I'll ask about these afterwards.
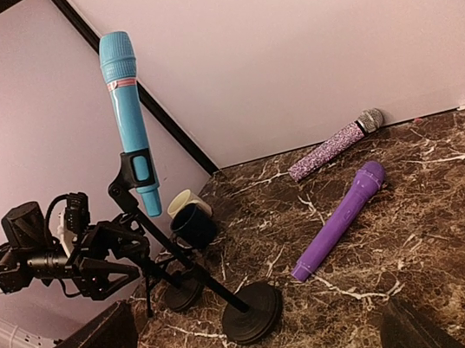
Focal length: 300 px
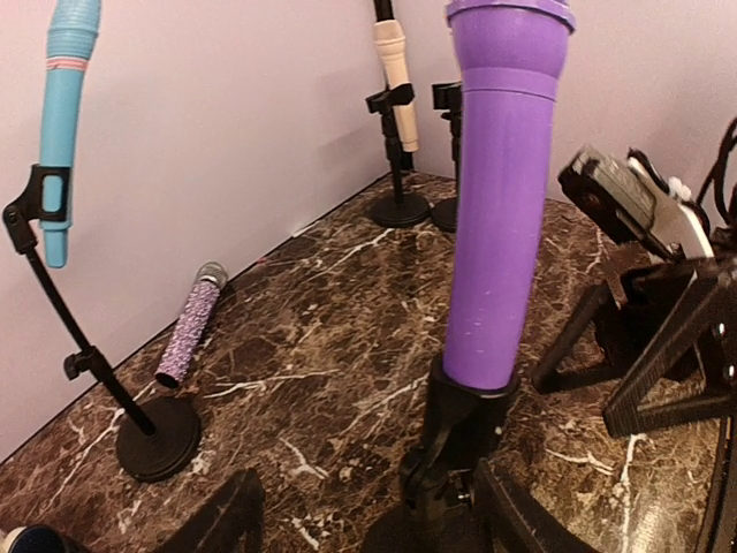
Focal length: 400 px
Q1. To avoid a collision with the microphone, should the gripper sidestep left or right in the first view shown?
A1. right

